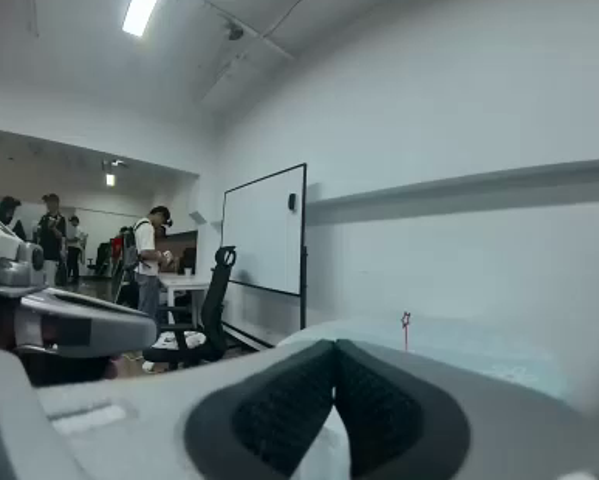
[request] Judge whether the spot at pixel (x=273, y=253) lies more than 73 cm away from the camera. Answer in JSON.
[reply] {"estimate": true}
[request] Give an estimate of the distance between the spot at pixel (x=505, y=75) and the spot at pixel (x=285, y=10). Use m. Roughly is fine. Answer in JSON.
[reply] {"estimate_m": 1.86}
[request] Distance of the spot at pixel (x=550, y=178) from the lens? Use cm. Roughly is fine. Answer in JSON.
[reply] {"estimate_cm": 71}
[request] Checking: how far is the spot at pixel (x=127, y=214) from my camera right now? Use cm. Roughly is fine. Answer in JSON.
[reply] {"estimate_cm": 581}
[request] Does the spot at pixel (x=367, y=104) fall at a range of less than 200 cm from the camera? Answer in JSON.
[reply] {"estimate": true}
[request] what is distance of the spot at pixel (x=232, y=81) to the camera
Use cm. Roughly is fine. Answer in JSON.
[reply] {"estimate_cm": 254}
